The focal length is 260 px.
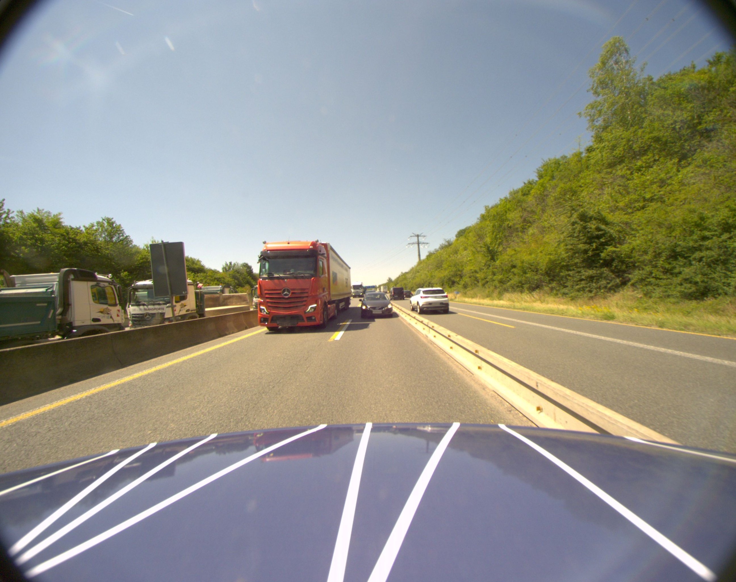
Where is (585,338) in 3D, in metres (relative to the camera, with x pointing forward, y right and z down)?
(7.72, 6.44, 1.34)

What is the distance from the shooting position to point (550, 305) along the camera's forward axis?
54.9 ft

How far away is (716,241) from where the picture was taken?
9.35 meters

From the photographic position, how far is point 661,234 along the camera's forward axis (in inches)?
455

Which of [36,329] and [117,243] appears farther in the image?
[117,243]

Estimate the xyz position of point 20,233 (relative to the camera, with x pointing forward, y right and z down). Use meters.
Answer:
(24.74, -33.46, -5.77)

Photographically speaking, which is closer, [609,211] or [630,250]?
[630,250]

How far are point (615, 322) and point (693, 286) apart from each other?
3450mm

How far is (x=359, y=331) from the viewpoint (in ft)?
34.6

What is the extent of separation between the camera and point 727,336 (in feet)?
23.2

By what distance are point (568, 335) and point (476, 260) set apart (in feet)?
83.8

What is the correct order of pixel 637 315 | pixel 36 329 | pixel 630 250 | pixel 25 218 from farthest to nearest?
pixel 25 218 → pixel 630 250 → pixel 637 315 → pixel 36 329

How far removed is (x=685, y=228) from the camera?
1080 cm

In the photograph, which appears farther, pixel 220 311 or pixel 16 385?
pixel 220 311

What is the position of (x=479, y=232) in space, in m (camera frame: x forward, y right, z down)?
(40.59, 17.33, -9.69)

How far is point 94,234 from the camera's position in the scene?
94.7ft

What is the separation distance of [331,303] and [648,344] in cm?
1228

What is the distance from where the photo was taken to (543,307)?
1514 cm

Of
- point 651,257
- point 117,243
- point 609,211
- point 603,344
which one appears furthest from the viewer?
point 117,243

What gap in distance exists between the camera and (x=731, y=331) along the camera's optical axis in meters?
7.18

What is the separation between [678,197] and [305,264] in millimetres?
18045

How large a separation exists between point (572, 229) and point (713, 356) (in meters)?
11.7

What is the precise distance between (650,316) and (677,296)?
261 centimetres
